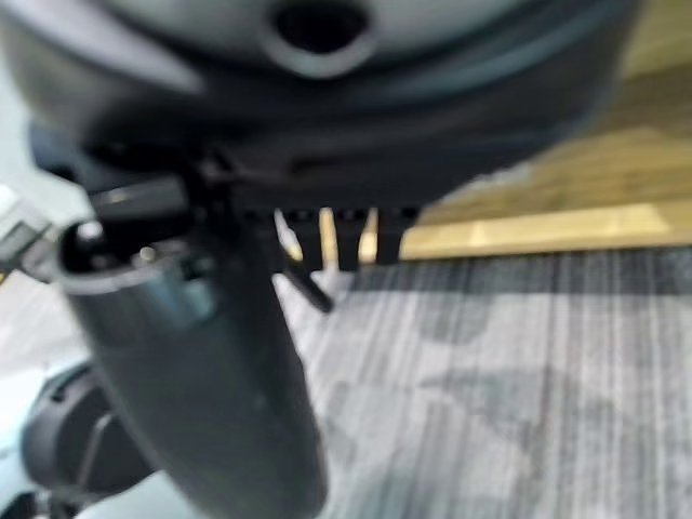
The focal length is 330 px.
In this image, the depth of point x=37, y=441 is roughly sixteen centimetres.
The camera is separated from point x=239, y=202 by six centimetres.
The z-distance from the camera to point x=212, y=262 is five centimetres.
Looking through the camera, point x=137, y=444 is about eighteen centimetres away.
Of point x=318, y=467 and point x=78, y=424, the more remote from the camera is point x=78, y=424.
